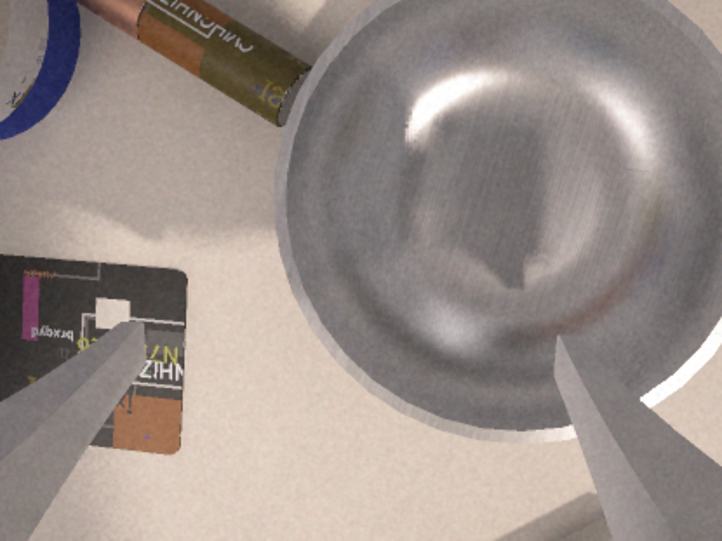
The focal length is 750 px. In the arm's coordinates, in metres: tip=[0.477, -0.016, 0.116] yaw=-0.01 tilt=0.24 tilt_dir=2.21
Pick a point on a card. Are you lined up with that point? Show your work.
Card: at (63, 319)
Where the gripper would land: (375, 320)
Offset right in the image ≈ -0.094 m
Offset up in the image ≈ -0.009 m
Image right, in the arm's axes = (cos(yaw), sin(yaw)) = (cos(-0.01), sin(-0.01)) = (1.000, -0.010)
Image up, in the arm's axes = (-sin(yaw), cos(yaw)) = (0.010, 1.000)
Move = offset right · image right + offset up · image up = -0.094 · (1.000, -0.010) + (-0.009) · (0.010, 1.000) = (-0.094, -0.008) m
New position = tip + move = (0.477, -0.016) + (-0.094, -0.008) = (0.383, -0.024) m
Distance to move = √((-0.094)² + (-0.008)²) = 0.094 m
Lined up (within 0.02 m)? 0.094 ≥ 0.02, so no
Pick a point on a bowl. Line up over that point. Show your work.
Bowl: at (519, 193)
Where the gripper would land: (375, 320)
Offset right in the image ≈ 0.036 m
Offset up in the image ≈ 0.033 m
Image right, in the arm's axes = (cos(yaw), sin(yaw)) = (cos(-0.01), sin(-0.01)) = (1.000, -0.010)
Image up, in the arm's axes = (-sin(yaw), cos(yaw)) = (0.010, 1.000)
Move = offset right · image right + offset up · image up = 0.036 · (1.000, -0.010) + 0.033 · (0.010, 1.000) = (0.036, 0.033) m
New position = tip + move = (0.477, -0.016) + (0.036, 0.033) = (0.513, 0.017) m
Distance to move = √(0.036² + 0.033²) = 0.049 m
Already lined up (within 0.02 m)? 0.049 ≥ 0.02, so no
